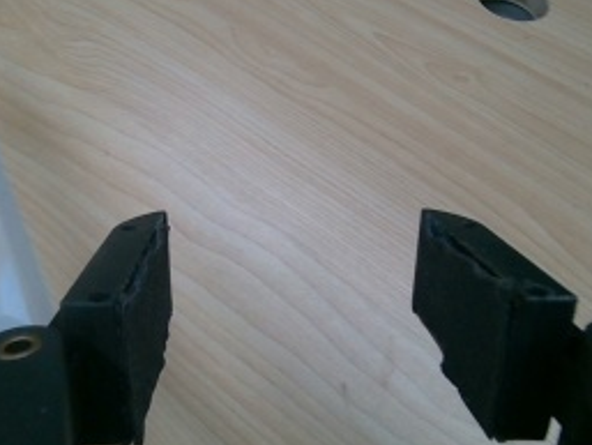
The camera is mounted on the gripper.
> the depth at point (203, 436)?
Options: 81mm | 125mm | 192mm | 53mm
192mm
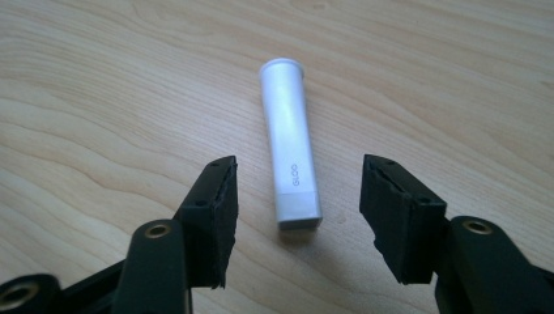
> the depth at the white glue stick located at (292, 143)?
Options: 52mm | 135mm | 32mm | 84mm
135mm
